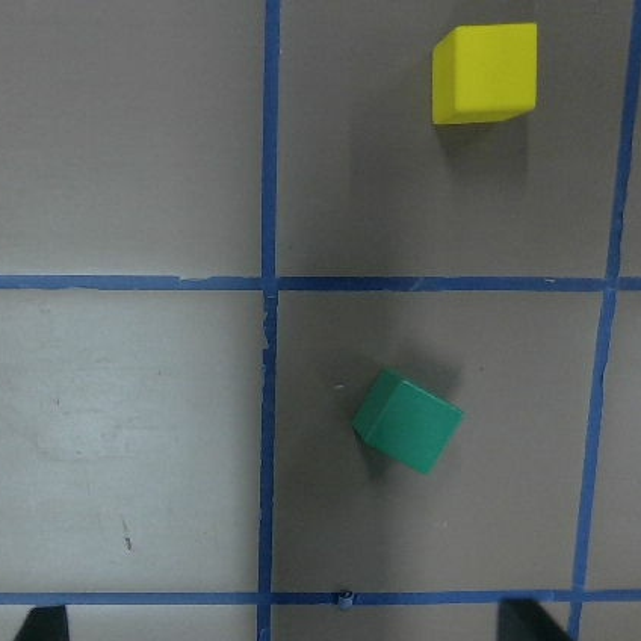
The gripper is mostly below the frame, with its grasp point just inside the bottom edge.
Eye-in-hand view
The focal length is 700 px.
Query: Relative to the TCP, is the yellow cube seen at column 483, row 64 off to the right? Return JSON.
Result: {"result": true}
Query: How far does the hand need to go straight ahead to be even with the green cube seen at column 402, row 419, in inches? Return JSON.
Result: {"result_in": 11.6}
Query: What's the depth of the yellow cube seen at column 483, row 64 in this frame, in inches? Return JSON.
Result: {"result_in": 16.5}
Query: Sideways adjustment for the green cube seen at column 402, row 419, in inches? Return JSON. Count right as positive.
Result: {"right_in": 4.0}
